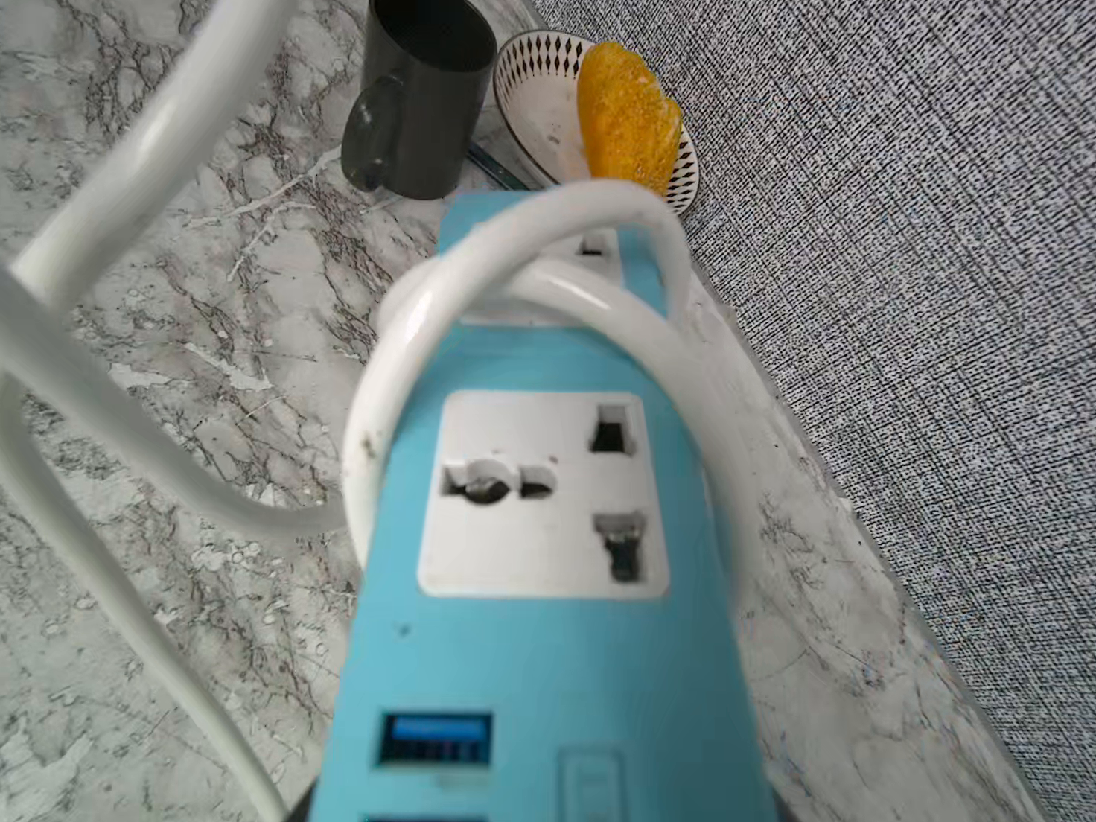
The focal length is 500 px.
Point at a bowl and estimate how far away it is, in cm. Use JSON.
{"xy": [537, 63], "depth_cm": 47.5}
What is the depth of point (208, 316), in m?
0.296
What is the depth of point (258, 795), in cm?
22.1
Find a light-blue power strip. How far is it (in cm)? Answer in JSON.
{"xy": [541, 749], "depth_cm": 5.4}
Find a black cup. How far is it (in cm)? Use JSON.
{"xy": [427, 39], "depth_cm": 35.4}
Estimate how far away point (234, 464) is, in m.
0.273
